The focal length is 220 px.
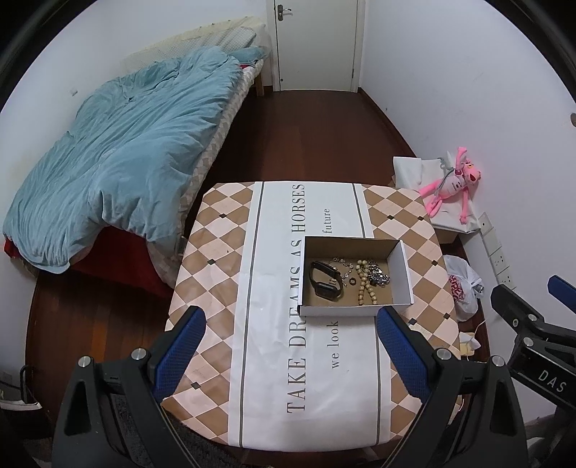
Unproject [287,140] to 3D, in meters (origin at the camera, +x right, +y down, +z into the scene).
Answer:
(-0.014, -0.717, 1.408)

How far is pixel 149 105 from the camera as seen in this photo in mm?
743

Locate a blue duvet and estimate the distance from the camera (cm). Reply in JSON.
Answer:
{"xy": [118, 162], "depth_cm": 37.9}

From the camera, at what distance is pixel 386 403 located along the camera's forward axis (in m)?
0.27

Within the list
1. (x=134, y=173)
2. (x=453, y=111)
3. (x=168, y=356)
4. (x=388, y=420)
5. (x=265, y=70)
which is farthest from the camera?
(x=265, y=70)

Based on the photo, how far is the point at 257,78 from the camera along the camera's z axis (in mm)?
1745

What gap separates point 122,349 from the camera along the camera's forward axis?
69.0 cm

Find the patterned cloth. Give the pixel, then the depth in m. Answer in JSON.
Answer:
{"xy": [273, 324], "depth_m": 0.358}

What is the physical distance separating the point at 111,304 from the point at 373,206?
1187 mm

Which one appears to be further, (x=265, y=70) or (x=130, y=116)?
(x=265, y=70)

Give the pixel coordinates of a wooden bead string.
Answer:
[364,284]

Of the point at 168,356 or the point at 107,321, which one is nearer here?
the point at 168,356

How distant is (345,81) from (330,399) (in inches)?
102.92

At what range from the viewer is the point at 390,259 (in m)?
0.39

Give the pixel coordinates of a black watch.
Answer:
(326, 280)

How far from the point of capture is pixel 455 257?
0.76m

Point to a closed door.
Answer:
[316, 43]

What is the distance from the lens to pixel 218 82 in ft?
2.49

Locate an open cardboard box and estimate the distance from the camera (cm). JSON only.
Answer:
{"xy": [403, 263], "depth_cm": 33.7}

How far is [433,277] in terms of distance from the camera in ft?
1.27

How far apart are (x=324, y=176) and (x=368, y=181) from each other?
0.848 ft

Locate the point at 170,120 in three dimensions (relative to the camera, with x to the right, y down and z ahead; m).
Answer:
(-0.372, -0.387, 0.537)

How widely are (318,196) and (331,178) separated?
2.494 feet
